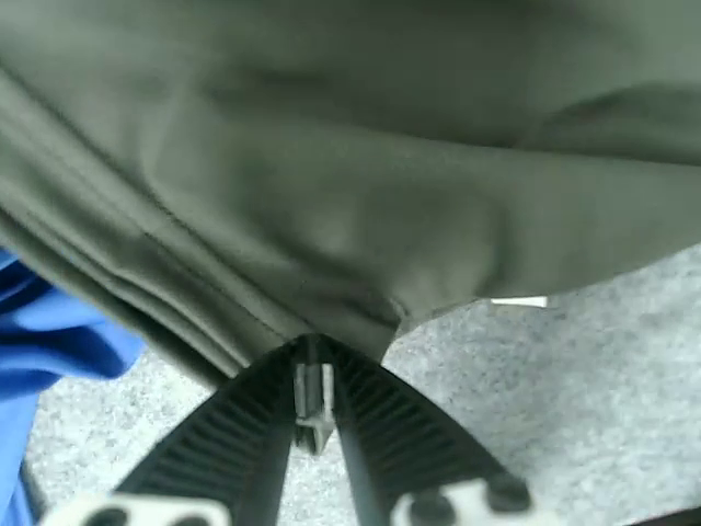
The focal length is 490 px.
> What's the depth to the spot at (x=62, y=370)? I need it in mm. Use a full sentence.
The depth of the spot at (x=62, y=370) is 148 mm.
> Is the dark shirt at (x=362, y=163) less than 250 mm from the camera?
yep
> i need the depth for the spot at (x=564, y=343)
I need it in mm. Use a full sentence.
By my estimate, the spot at (x=564, y=343) is 187 mm from the camera.
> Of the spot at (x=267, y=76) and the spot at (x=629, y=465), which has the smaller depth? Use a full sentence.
Measured from the camera, the closer of the spot at (x=267, y=76) and the spot at (x=629, y=465) is the spot at (x=267, y=76).
